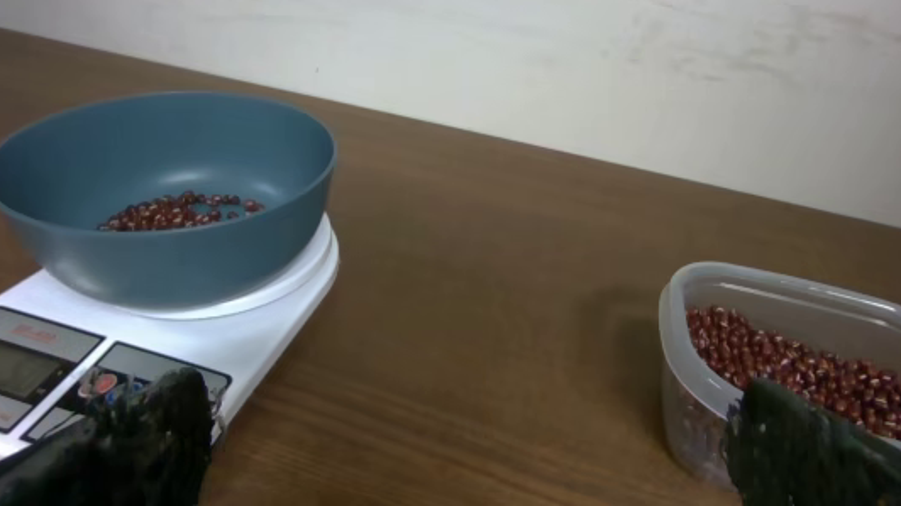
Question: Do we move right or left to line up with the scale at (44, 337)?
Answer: Left.

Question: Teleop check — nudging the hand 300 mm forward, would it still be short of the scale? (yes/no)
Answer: No.

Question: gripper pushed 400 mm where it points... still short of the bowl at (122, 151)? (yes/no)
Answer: No.

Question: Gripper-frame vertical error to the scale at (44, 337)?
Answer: Down by 108 mm.

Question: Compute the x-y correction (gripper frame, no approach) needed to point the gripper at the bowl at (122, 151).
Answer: Left by 228 mm; down by 45 mm.

